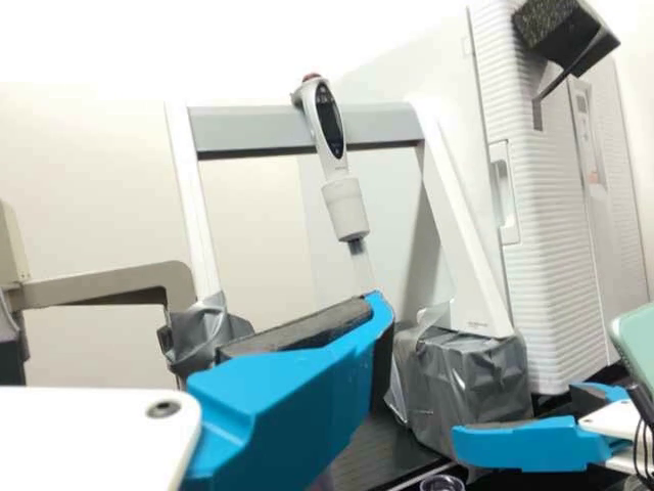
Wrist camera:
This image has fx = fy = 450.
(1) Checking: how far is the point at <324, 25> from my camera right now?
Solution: about 0.787 m
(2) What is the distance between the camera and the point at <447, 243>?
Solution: about 0.496 m
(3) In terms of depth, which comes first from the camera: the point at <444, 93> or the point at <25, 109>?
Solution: the point at <444, 93>
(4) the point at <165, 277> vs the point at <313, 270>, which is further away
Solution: the point at <313, 270>
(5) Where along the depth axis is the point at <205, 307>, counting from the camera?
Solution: about 0.362 m
